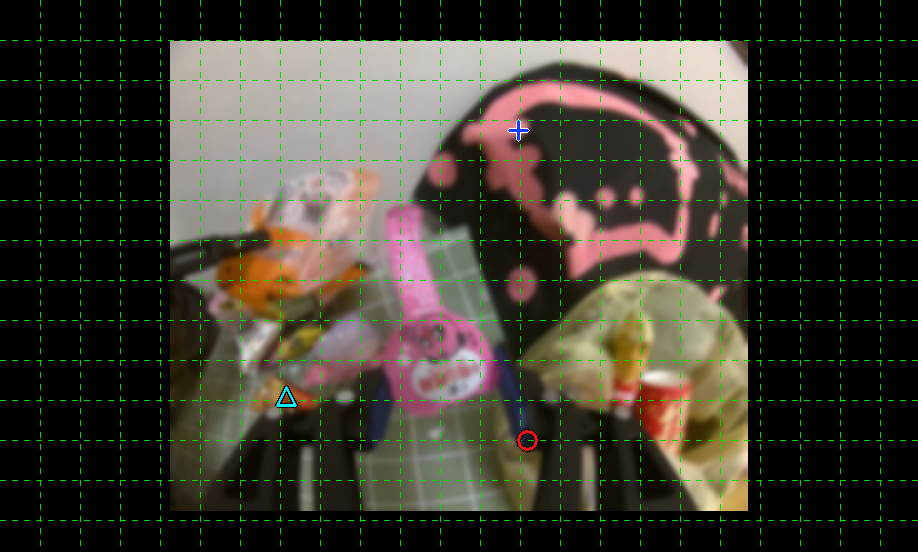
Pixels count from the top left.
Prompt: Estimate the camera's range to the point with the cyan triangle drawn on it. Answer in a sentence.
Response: Relative to the camera, the point with the cyan triangle drawn on it sits at a depth of 213 mm.

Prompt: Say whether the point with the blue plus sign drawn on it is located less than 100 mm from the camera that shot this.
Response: no

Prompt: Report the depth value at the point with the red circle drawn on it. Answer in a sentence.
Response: The distance from the camera to the point with the red circle drawn on it is 63 mm.

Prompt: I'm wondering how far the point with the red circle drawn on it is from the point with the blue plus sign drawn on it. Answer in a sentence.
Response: The estimated distance from the point with the red circle drawn on it to the point with the blue plus sign drawn on it is 240 mm.

